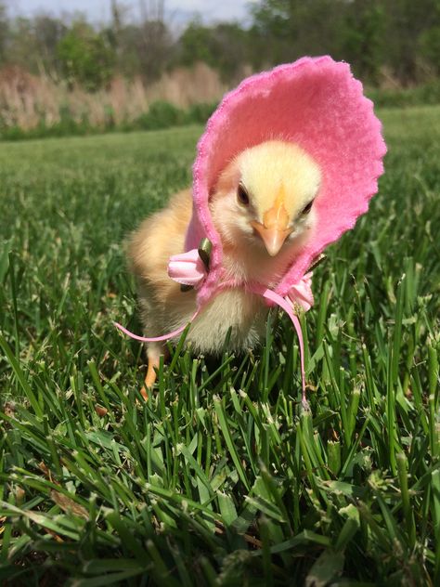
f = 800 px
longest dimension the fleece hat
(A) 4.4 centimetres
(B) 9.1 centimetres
B
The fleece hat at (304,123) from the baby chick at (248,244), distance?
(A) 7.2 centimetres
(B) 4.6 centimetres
B
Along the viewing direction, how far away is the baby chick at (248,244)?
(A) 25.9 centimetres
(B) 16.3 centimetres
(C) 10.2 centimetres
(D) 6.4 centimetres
A
